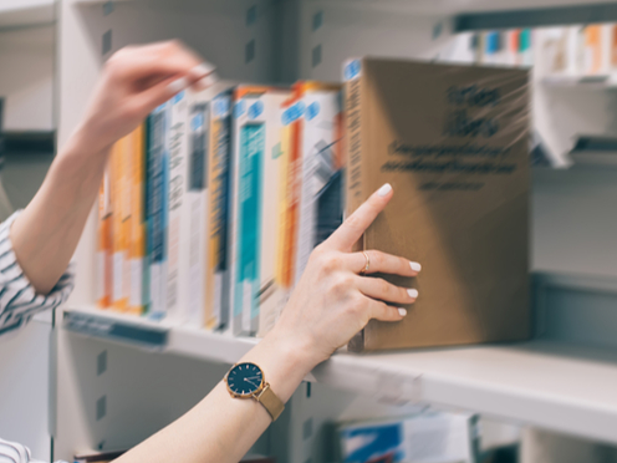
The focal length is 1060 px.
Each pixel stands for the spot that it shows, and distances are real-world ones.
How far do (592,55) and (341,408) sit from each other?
2.20 ft

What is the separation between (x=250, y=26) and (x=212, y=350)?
1.91 feet

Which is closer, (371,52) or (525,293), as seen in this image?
(525,293)

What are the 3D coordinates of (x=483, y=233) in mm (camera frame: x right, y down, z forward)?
(194, 2, 1227)

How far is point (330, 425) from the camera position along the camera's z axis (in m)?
1.70

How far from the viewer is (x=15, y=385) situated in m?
2.16

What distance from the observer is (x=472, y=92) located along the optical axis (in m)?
1.22

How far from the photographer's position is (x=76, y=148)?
53.7 inches

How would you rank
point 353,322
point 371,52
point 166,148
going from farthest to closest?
point 371,52 → point 166,148 → point 353,322

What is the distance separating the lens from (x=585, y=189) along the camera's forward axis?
1.41m

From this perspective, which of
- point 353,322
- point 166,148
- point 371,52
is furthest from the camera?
point 371,52

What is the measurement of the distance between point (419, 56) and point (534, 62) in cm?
19

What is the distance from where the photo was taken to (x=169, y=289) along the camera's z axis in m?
1.38

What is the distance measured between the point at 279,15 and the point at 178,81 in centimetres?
44

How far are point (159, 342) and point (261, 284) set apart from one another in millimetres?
176

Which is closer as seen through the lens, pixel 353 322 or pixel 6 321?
pixel 353 322

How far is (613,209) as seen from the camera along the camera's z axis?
1392 millimetres

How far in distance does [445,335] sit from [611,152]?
357mm

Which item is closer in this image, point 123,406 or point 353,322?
point 353,322

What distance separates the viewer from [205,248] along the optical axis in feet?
4.34

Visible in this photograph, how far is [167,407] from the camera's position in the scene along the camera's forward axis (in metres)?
1.63

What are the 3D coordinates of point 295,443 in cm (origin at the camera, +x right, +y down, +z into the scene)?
(-2, 33, 168)

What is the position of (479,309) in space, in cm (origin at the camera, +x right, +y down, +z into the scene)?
(19, 9, 123)
